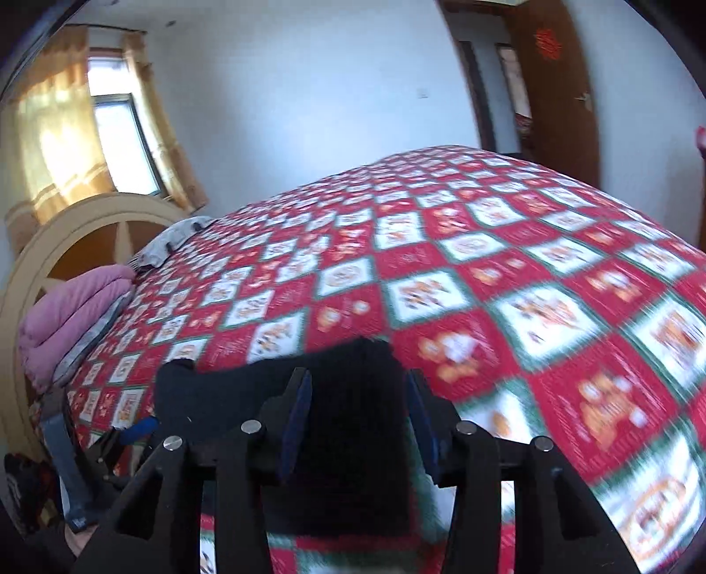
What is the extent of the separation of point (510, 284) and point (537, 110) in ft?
9.723

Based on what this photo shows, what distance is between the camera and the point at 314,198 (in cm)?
92.3

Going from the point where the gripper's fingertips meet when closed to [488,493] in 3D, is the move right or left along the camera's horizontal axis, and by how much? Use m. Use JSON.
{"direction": "right", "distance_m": 0.030}

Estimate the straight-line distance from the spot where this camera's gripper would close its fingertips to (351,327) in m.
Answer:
0.165

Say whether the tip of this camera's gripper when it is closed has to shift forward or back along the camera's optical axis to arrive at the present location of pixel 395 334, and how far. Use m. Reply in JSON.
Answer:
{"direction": "forward", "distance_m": 0.132}

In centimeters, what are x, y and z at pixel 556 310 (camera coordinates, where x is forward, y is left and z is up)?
(19.6, -18.0, -0.6)

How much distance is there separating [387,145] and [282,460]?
2.426 metres

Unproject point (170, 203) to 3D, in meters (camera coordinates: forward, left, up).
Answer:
(1.476, 1.299, 0.700)

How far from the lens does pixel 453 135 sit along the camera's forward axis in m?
1.952

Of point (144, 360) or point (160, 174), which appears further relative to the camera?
point (160, 174)

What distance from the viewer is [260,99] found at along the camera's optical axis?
172.3cm

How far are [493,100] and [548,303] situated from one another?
4.317m

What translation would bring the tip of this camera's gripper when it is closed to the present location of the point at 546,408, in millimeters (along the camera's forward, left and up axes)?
(8, -125, -33)

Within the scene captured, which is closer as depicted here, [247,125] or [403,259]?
[403,259]

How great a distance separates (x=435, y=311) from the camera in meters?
0.268

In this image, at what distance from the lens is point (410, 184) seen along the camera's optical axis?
739mm

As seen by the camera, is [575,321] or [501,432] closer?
[501,432]

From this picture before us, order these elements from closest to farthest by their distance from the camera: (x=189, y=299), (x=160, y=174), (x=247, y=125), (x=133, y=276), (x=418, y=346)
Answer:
(x=418, y=346) → (x=189, y=299) → (x=133, y=276) → (x=160, y=174) → (x=247, y=125)

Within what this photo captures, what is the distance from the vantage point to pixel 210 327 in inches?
16.02

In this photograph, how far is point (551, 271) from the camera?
0.798 feet

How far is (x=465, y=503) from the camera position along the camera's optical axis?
0.045m

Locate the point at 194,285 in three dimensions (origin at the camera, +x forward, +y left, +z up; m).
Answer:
(0.607, 0.417, 0.047)

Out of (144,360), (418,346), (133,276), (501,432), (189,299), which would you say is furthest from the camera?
(133,276)

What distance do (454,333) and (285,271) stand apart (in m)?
0.358

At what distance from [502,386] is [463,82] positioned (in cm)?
262.1

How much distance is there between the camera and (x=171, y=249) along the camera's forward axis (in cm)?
105.9

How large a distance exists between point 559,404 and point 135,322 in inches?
32.93
